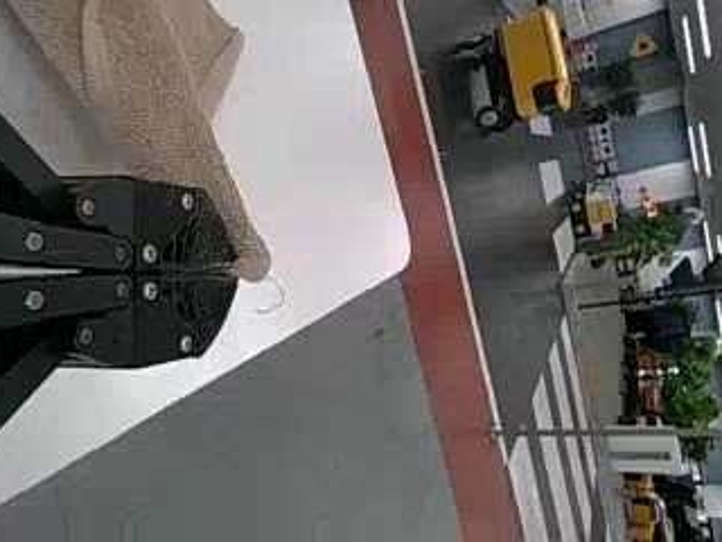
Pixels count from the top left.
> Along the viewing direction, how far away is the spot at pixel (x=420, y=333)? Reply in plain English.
The photo places the spot at pixel (x=420, y=333) at a depth of 2.47 m.
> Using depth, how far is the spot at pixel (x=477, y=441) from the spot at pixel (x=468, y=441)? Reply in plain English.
As the crow flies, the spot at pixel (x=477, y=441) to the spot at pixel (x=468, y=441) is 0.14 m.
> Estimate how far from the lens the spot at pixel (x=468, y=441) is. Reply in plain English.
The distance between the camera and the spot at pixel (x=468, y=441) comes out to 2.78 m.
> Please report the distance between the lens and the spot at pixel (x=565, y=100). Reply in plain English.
Seen from the camera, the spot at pixel (x=565, y=100) lies at a depth of 3.68 m.
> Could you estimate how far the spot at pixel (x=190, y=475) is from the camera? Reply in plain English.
The scene depth at the spot at pixel (x=190, y=475) is 1.22 m.
